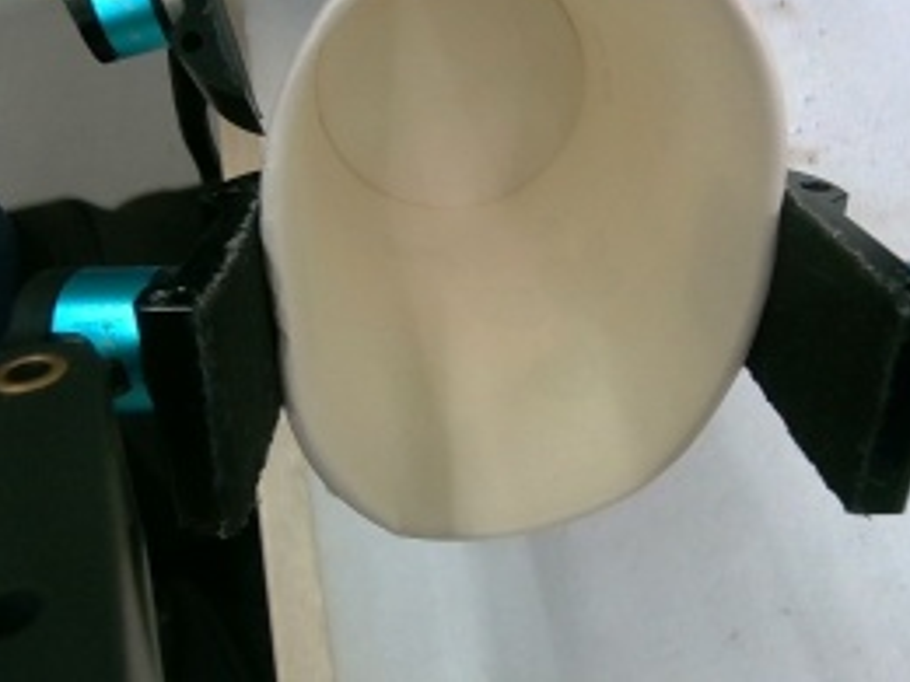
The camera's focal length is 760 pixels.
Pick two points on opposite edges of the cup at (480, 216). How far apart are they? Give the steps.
Real size ≈ 6.3 cm
Edges: (269, 248), (784, 172)
Size in the image = √((784 − 269)² + (248 − 172)²) = 521 px
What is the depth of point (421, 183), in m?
0.150
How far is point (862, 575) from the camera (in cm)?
18.9
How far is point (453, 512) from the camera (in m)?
0.100
